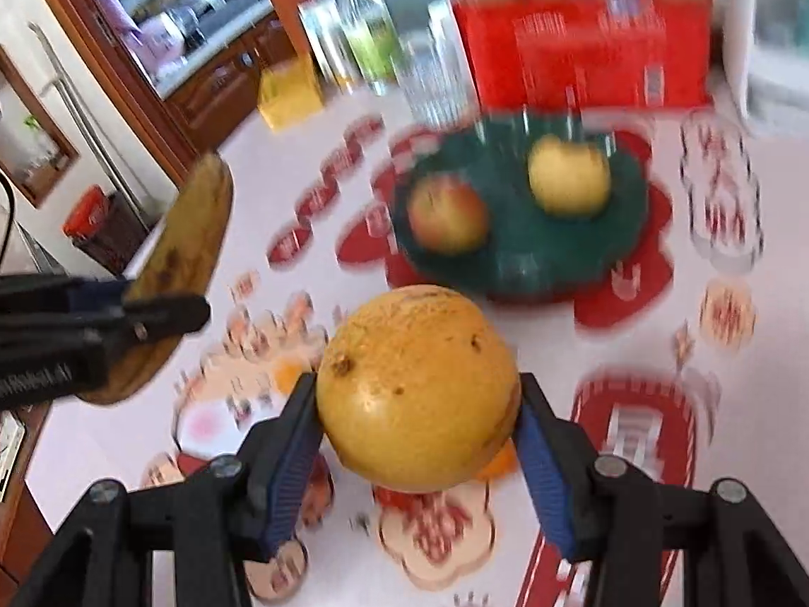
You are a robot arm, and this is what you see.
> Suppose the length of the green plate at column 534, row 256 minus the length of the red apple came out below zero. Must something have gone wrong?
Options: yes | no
yes
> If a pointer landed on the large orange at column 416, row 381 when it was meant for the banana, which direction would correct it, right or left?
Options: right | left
left
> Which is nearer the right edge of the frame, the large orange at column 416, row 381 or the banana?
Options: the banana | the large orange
the large orange
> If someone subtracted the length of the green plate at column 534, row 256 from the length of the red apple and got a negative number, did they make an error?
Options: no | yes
no
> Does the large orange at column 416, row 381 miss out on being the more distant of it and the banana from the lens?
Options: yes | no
yes
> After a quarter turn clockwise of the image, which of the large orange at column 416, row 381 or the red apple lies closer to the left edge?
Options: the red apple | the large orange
the large orange
